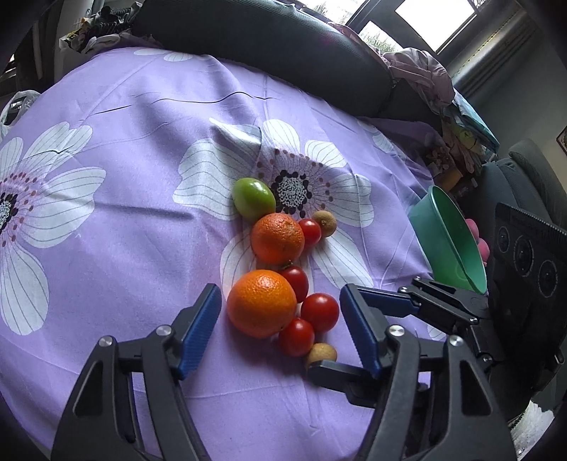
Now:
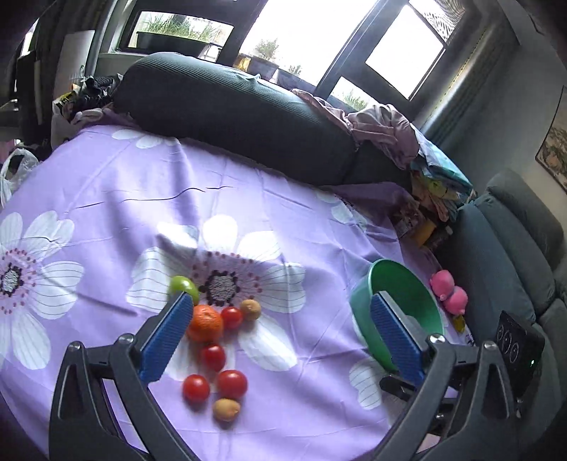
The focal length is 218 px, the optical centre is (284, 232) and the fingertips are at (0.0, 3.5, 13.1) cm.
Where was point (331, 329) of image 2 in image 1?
[401, 250]
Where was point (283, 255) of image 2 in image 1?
[349, 165]
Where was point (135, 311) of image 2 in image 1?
[189, 213]
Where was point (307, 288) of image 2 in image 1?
[374, 203]
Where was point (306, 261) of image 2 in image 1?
[368, 176]
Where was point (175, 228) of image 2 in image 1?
[228, 125]
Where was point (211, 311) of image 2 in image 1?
[289, 220]
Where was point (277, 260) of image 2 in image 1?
[344, 168]
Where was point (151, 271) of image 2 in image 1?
[207, 164]
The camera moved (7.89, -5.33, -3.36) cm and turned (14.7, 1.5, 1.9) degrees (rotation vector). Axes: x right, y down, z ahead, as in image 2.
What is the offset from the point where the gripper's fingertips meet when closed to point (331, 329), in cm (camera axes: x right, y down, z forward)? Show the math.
Match in image 1: (401, 250)
Lens distortion: too large to triangulate
Depth by eye ≈ 27.2 cm
Right of the camera ≈ 6.5 cm
Down from the camera ≈ 13.4 cm
Offset = (right, down, depth) - fingertips = (6.5, 13.4, 27.2) - (0.0, 3.5, 13.1) = (6.5, 9.9, 14.1) cm
If I closed now, would that point be between the fingertips? no
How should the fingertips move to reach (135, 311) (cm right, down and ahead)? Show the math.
Match in image 1: (189, 213)
Lens distortion: too large to triangulate
Depth by eye ≈ 16.5 cm
Right of the camera ≈ -14.5 cm
Down from the camera ≈ 7.7 cm
Offset = (right, down, depth) - fingertips = (-14.5, 7.7, 16.5) - (0.0, 3.5, 13.1) = (-14.5, 4.2, 3.4) cm
If I closed now, would that point be between the fingertips? no
